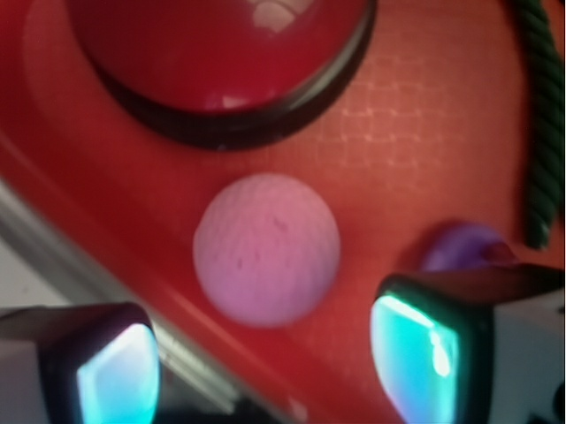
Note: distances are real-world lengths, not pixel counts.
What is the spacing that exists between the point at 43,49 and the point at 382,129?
113 millimetres

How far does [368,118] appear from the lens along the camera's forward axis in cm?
9.4

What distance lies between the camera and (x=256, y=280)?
71 millimetres

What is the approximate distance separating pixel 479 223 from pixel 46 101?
0.508ft

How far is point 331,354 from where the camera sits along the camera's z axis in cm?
11.3

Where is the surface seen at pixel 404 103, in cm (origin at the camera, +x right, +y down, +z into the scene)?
(4.4, -3.7, 9.3)

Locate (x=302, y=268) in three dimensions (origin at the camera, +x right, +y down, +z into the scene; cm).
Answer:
(0.8, 1.3, 7.2)

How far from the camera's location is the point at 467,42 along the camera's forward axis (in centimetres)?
8.8

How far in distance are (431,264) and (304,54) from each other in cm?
7.8

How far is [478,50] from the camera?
3.50 inches

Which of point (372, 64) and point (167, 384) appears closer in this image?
point (372, 64)

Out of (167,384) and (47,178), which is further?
(167,384)

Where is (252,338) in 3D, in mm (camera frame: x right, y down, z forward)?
(-6, 43, 100)

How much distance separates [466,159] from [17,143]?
0.477ft

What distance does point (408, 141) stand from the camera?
0.096m

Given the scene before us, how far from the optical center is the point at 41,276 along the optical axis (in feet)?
0.337

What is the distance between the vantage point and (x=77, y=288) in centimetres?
10.4

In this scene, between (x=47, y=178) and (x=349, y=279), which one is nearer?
(x=47, y=178)

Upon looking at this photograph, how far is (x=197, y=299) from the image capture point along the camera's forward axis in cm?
9.4

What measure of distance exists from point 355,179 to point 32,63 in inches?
4.44
